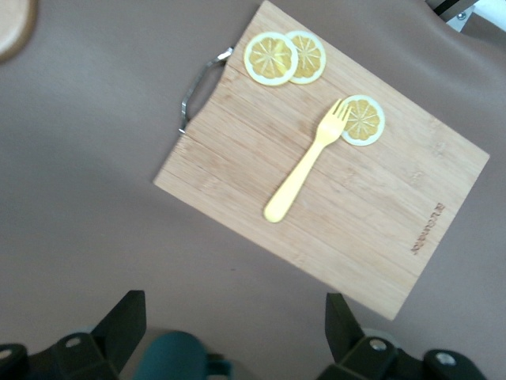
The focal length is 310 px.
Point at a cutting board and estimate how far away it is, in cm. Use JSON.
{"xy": [369, 217], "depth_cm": 36.2}
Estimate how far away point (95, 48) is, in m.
0.335
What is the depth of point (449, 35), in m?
0.363
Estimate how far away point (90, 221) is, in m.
0.343
